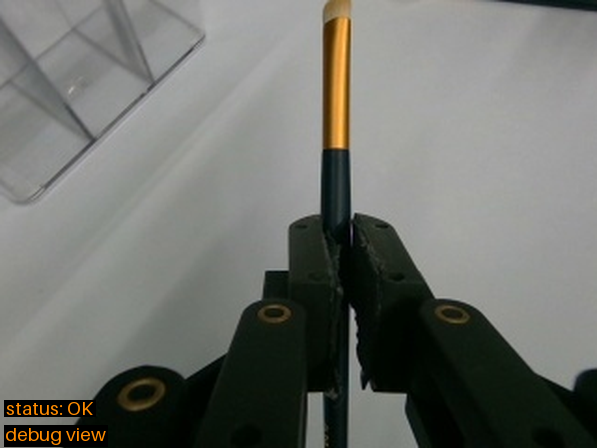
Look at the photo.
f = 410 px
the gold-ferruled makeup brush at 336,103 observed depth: 0.093 m.
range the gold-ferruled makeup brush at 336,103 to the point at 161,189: 0.120 m.
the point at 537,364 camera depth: 0.176 m.
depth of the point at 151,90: 0.205 m.
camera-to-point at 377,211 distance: 0.193 m.
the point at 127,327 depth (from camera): 0.168 m.
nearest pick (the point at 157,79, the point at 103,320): The point at 103,320.
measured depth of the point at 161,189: 0.189 m.
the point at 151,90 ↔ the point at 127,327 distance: 0.116 m.
